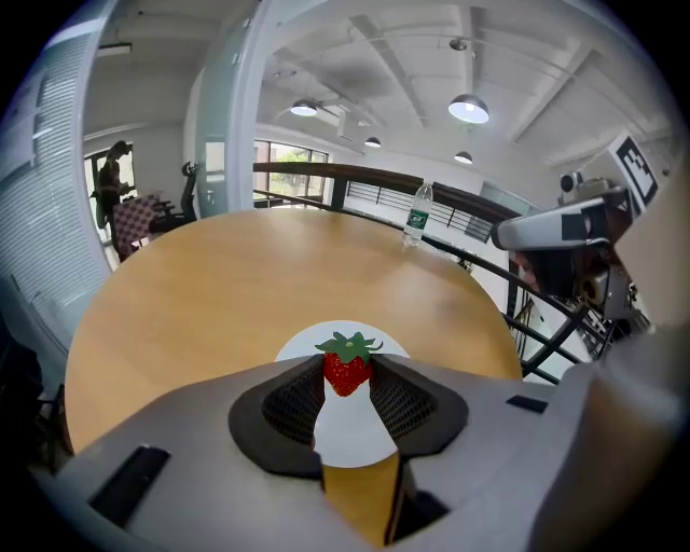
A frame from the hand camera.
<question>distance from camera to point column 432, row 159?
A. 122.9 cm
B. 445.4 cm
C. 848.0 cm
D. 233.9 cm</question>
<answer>B</answer>
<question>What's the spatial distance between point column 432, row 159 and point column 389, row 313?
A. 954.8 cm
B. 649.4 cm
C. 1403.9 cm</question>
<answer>B</answer>
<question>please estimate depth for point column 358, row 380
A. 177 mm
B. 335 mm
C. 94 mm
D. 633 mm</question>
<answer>C</answer>
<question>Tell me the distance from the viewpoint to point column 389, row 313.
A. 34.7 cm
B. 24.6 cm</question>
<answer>B</answer>
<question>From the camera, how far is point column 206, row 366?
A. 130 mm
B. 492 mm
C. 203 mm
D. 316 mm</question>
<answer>A</answer>
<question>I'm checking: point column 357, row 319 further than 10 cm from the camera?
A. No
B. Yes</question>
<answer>B</answer>
